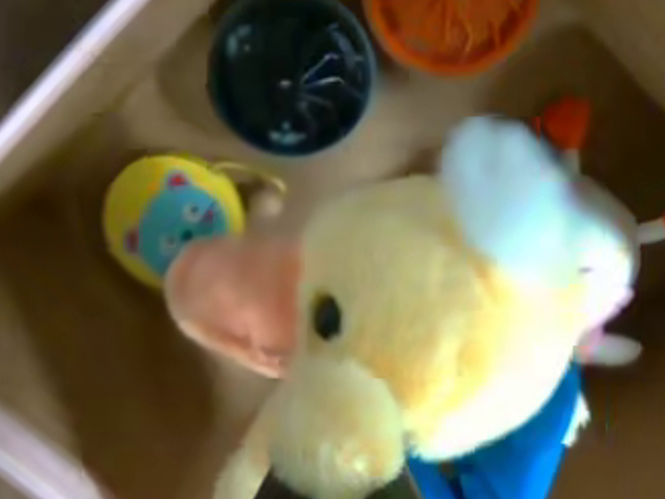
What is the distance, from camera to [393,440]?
0.077m

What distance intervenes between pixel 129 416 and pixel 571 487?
5.49 inches

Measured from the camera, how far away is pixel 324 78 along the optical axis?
20.0 cm

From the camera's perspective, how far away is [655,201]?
231 mm

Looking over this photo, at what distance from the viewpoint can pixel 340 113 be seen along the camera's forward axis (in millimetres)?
203

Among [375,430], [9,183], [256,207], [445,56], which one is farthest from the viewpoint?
[256,207]

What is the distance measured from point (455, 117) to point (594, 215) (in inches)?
2.33

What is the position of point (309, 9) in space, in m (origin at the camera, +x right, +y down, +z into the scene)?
(-0.007, -0.072, 0.197)

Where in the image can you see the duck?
[385,315]

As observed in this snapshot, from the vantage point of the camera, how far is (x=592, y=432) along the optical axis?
0.725 ft

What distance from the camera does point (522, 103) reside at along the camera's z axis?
22.2 cm

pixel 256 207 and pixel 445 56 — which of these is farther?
pixel 256 207

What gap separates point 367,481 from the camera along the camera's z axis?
73 mm

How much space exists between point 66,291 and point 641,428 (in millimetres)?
188

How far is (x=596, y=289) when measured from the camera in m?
0.193

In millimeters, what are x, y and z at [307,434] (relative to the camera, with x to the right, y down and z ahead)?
(-3, 21, 77)

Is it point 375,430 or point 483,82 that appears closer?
point 375,430
